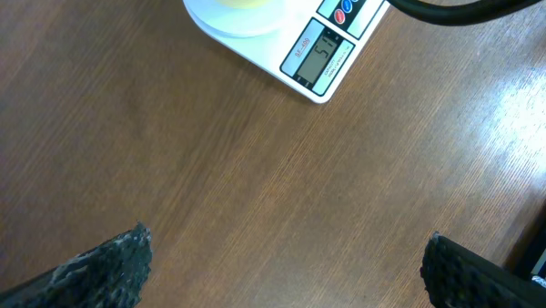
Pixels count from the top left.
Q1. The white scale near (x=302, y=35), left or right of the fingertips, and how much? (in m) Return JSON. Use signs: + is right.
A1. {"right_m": 0.012}

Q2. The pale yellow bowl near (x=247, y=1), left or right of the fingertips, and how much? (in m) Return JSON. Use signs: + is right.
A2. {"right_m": -0.041}

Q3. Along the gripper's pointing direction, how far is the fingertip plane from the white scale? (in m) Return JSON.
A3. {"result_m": 0.262}

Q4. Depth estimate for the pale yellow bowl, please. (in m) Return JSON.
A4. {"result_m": 0.279}

